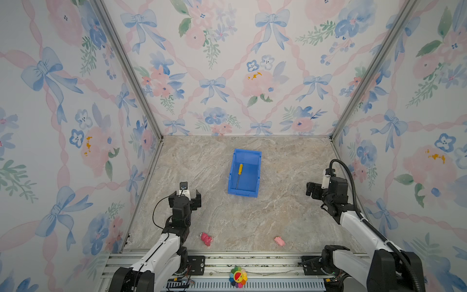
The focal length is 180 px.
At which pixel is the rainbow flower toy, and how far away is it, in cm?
(237, 272), 73.0 cm
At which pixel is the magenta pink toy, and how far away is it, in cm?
(207, 240), 79.1 cm
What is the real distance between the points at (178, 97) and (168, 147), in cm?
32.9
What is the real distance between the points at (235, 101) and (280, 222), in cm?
69.8
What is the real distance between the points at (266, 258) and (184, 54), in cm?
99.9
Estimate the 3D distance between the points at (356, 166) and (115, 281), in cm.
117.5
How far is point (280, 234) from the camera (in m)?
0.84
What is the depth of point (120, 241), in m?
0.86
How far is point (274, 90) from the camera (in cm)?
100.6
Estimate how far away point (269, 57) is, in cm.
87.6
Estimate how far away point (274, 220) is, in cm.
88.1
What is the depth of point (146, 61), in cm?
88.0
